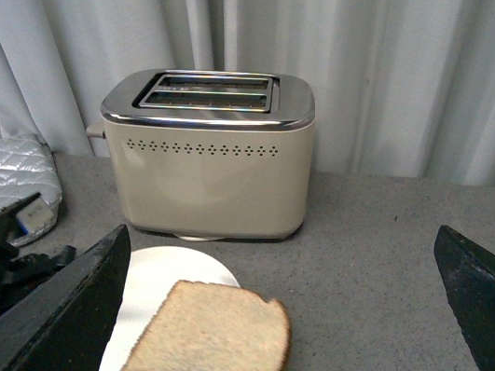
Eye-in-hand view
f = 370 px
(1) Should a stitched panorama frame go on the left or right edge to reveal more space on the toaster's side of the gripper?
Options: right | left
Solution: left
(2) Would the part of the plate at (156,267) survive a crop that discards the right half of the image?
Options: no | yes
Solution: yes
(3) If this image were projected onto a see-through screen, is the plate at (156,267) on the right or left for viewers on the projector's side?
Options: right | left
Solution: left
(4) Looking through the wrist camera, on which side of the gripper would you find the toaster: left or right?
Options: right | left
Solution: left
